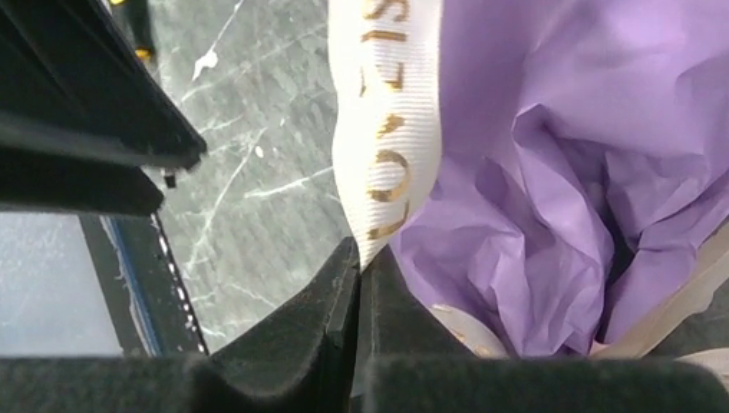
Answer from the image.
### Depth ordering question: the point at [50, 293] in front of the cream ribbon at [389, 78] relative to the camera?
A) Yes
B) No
B

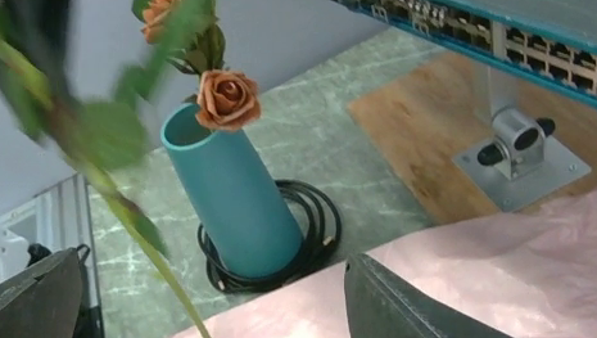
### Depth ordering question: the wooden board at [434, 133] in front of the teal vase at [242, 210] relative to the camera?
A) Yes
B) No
B

